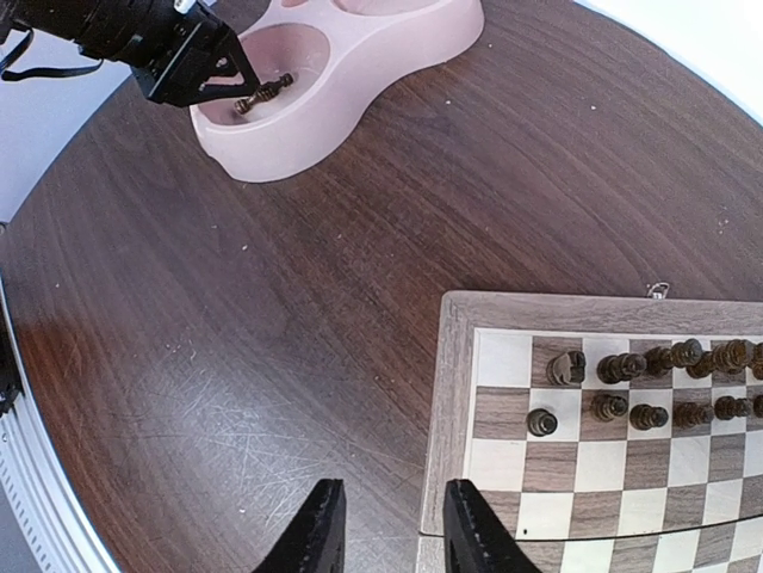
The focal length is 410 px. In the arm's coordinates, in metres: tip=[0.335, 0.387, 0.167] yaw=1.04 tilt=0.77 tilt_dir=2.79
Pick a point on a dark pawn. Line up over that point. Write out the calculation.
Dark pawn: at (615, 369)
Going straight down, the gripper lands at: (433, 458)
Gap right in the picture ≈ 0.099 m
Gap up in the picture ≈ 0.039 m
Picture right, in the arm's axes = (cos(yaw), sin(yaw)) = (cos(1.04), sin(1.04)) = (0.506, 0.862)
Picture up, in the arm's axes = (-sin(yaw), cos(yaw)) = (-0.862, 0.506)
Move = gap right × picture right + gap up × picture up = 0.099 × (0.506, 0.862) + 0.039 × (-0.862, 0.506) = (0.016, 0.105) m
Target = tip + move = (0.335, 0.387) + (0.016, 0.105) = (0.351, 0.492) m
Distance to move = √(0.016² + 0.105²) = 0.106 m
Lined up to begin with (within 0.02 m)? 0.106 ≥ 0.02, so no
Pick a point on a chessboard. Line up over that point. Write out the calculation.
Chessboard: at (594, 482)
Going straight down, the gripper lands at: (433, 458)
Gap right in the picture ≈ 0.091 m
Gap up in the picture ≈ -0.023 m
Picture right, in the arm's axes = (cos(yaw), sin(yaw)) = (cos(1.04), sin(1.04)) = (0.506, 0.862)
Picture up, in the arm's axes = (-sin(yaw), cos(yaw)) = (-0.862, 0.506)
Move = gap right × picture right + gap up × picture up = 0.091 × (0.506, 0.862) + (-0.023) × (-0.862, 0.506) = (0.066, 0.067) m
Target = tip + move = (0.335, 0.387) + (0.066, 0.067) = (0.401, 0.454) m
Distance to move = √(0.066² + 0.067²) = 0.094 m
Lined up to begin with (within 0.02 m)? 0.094 ≥ 0.02, so no
